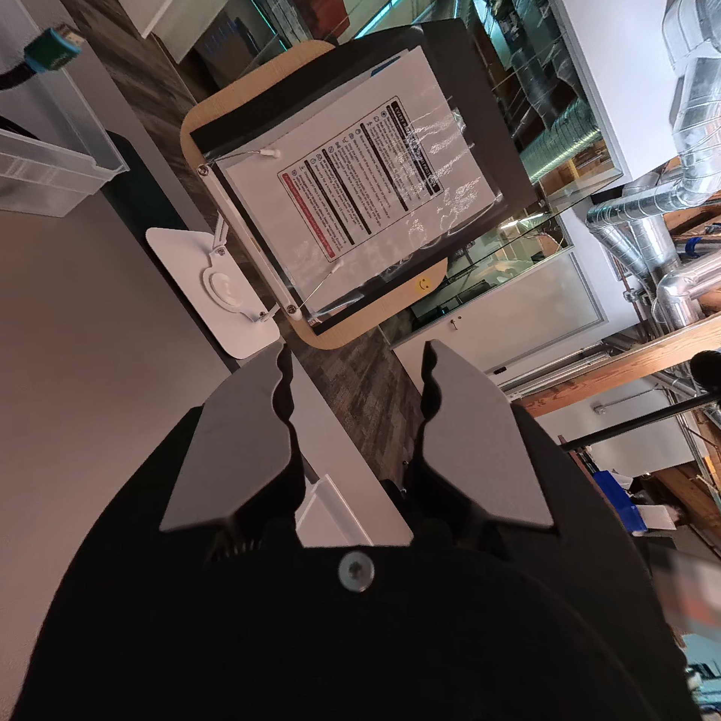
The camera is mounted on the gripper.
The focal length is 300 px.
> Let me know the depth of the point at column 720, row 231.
Estimated at 231.0 cm.
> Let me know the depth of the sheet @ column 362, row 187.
Estimated at 39.2 cm.
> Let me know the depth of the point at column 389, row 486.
Estimated at 209.1 cm.
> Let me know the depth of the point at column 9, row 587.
Estimated at 19.4 cm.
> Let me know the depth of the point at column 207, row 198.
Estimated at 198.1 cm.
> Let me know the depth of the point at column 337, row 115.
Estimated at 37.6 cm.
